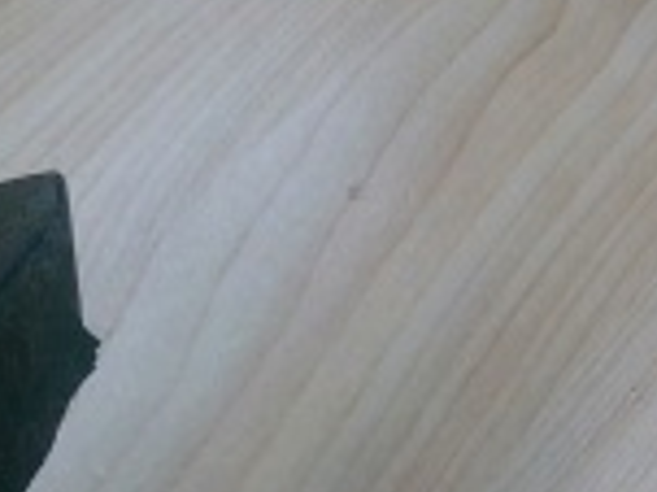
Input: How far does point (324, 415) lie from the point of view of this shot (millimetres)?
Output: 191 millimetres
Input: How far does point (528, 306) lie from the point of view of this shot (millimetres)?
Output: 204 millimetres
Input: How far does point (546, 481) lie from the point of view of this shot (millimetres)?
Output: 187 millimetres
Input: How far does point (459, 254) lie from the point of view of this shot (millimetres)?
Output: 209 millimetres
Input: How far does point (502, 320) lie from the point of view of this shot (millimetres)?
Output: 202 millimetres
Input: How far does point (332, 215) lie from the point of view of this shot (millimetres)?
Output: 212 millimetres
